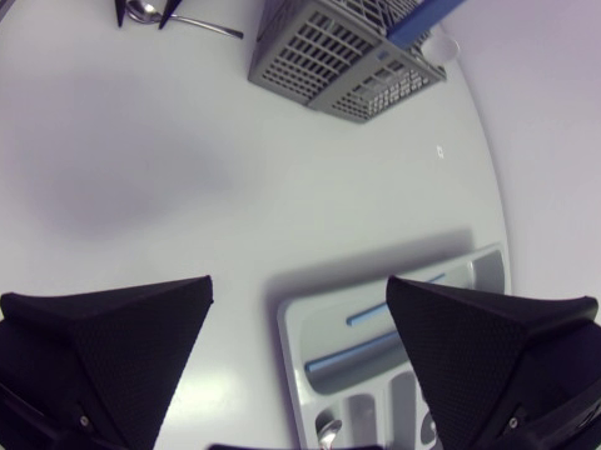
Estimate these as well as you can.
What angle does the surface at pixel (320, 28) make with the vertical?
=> 2 deg
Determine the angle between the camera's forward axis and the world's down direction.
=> 32 deg
